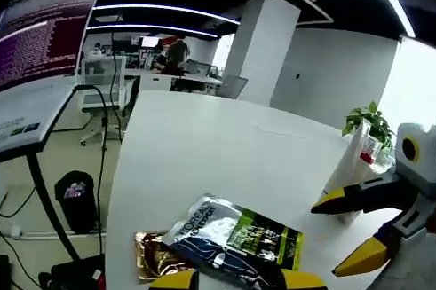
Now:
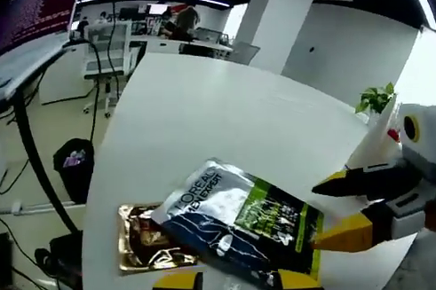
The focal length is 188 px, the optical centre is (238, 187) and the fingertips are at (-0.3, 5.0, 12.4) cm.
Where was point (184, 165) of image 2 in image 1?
[184, 200]
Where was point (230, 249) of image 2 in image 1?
[223, 263]
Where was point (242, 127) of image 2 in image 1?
[232, 164]
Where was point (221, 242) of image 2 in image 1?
[216, 258]
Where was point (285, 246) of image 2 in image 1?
[268, 260]
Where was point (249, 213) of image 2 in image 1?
[238, 236]
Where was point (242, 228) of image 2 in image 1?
[233, 248]
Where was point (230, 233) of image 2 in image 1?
[224, 251]
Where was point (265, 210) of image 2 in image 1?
[251, 233]
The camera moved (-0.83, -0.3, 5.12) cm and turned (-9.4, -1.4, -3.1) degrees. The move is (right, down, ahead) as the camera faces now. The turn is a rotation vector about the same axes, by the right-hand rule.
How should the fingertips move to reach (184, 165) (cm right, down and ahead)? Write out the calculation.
Same point in image 1: (184, 200)
Lens distortion: small
Corrected for the turn = (184, 200) rotated by (9.4, 1.4, 3.1) degrees = (189, 166)
Parallax in x = 189 - 184 = 5 px, too small to triangulate
Estimated depth ≈ 21.0 cm
Right of the camera ≈ -6.3 cm
Down from the camera ≈ -2.5 cm
From the fingertips = (right, down, depth) - fingertips = (-6.3, -2.5, 21.0) - (-0.3, 5.0, 12.4) = (-6.0, -7.5, 8.6) cm
If I closed now, would that point be between the fingertips? no
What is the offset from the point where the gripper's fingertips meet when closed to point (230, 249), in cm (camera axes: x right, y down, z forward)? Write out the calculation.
Same point in image 1: (223, 263)
Lens distortion: too large to triangulate
Estimated depth ≈ 15.1 cm
Right of the camera ≈ -0.7 cm
Down from the camera ≈ 5.2 cm
From the fingertips = (right, down, depth) - fingertips = (-0.7, 5.2, 15.1) - (-0.3, 5.0, 12.4) = (-0.4, 0.2, 2.7) cm
If I closed now, would that point be between the fingertips? no
